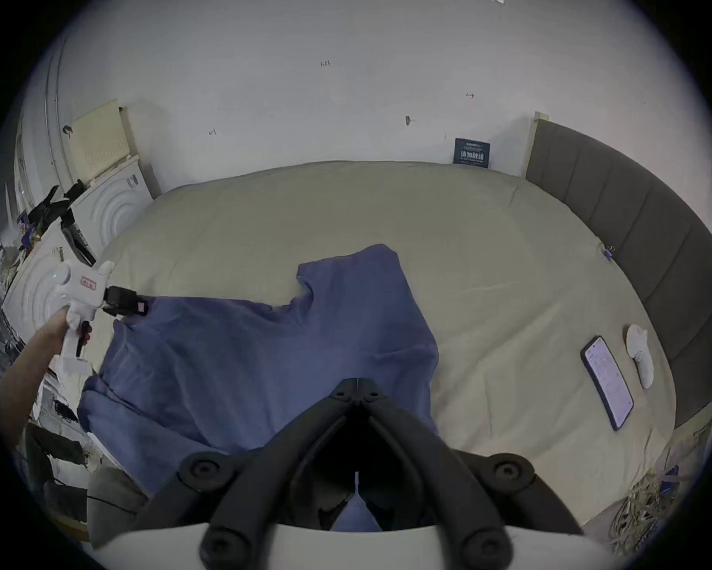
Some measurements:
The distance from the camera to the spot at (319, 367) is 9.5 inches.
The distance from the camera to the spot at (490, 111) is 25.1 inches.
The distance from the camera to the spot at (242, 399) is 8.4 inches.
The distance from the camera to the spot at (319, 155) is 35.2 inches.
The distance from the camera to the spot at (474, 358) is 9.7 inches.
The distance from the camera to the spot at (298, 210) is 21.0 inches.
